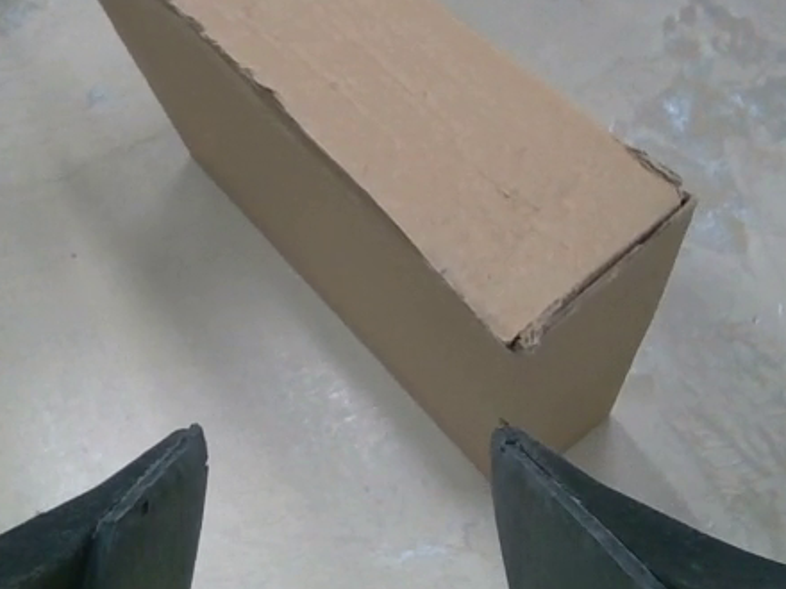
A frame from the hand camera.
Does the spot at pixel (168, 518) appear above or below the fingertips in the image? Below
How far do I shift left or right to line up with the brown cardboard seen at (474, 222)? Right 29 millimeters
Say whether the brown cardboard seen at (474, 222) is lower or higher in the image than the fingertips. Higher
